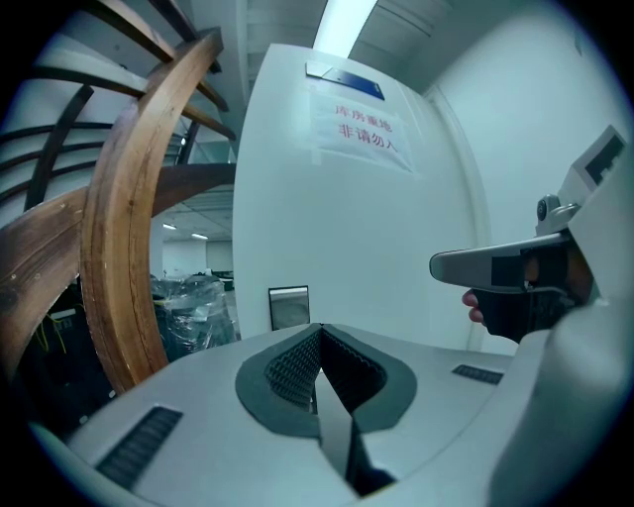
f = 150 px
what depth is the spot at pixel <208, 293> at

784 mm from the camera.

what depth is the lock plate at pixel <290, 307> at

245 mm from the camera.

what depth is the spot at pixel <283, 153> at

257 mm from the camera.

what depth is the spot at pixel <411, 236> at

342 mm from the camera.

